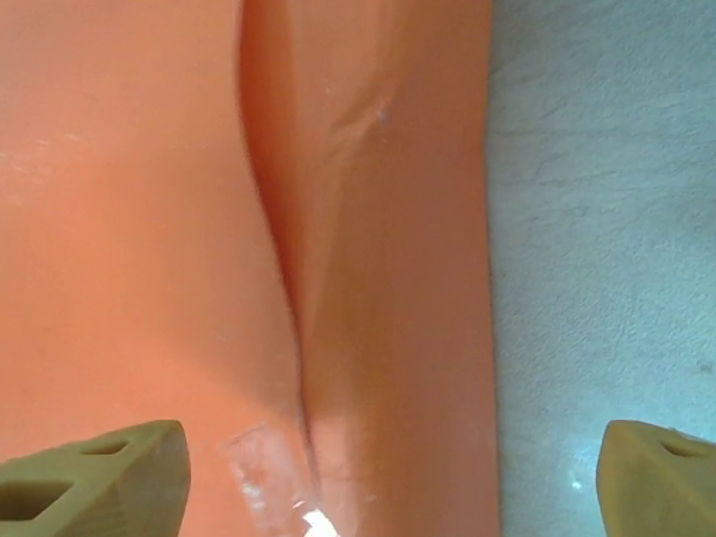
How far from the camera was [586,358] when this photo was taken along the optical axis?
0.470ft

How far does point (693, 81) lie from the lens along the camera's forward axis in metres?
0.116

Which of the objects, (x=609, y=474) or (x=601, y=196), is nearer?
(x=609, y=474)

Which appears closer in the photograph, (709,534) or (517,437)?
(709,534)

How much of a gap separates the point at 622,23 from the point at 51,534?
136mm

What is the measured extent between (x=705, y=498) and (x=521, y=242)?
86 mm

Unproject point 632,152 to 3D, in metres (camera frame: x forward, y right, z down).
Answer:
(0.126, 0.063, -0.027)

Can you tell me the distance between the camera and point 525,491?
6.36 inches

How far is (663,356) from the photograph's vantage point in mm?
133

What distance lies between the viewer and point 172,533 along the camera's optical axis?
0.095 meters

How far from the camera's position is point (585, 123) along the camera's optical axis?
0.130m

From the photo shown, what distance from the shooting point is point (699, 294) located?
0.411 ft

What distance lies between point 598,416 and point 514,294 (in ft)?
0.123

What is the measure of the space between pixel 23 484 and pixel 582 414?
12.4 centimetres

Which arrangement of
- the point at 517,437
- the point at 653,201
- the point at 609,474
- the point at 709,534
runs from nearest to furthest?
the point at 709,534, the point at 609,474, the point at 653,201, the point at 517,437

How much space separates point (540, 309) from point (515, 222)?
0.024 metres

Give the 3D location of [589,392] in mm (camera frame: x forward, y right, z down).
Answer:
(145, 60, 32)

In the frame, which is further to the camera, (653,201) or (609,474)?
(653,201)

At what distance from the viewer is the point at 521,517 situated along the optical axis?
0.539 feet

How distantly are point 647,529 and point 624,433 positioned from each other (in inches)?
0.51

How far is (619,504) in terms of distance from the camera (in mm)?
87

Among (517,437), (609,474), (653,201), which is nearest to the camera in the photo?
(609,474)

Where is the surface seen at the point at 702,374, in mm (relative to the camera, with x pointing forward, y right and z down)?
(129, 80, 25)
